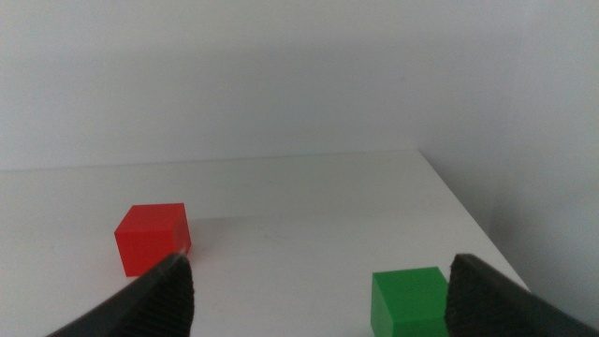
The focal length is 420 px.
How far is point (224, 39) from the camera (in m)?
0.58
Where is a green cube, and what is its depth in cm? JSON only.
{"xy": [408, 290], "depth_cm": 28.9}
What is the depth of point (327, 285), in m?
0.38
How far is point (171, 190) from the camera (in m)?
0.57
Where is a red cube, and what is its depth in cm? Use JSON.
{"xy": [153, 229], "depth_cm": 38.3}
